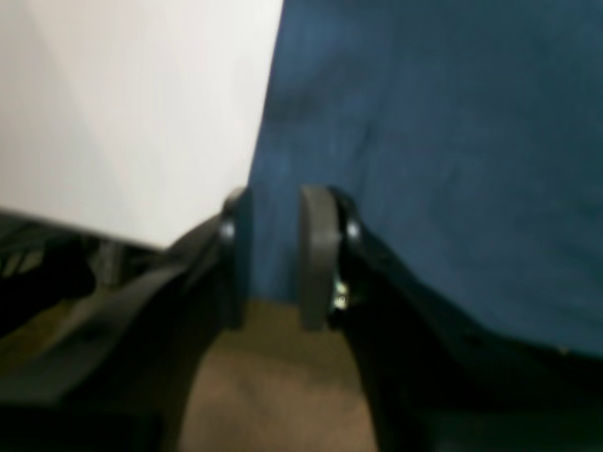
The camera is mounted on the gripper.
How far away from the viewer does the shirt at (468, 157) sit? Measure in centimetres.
15.7 centimetres

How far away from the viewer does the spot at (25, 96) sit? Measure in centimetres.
16.6 centimetres

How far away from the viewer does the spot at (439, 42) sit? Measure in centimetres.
15.2 centimetres

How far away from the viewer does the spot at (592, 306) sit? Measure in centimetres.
16.1 centimetres

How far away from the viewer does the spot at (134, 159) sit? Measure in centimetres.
16.6 centimetres

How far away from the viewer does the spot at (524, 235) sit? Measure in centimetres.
16.0 centimetres

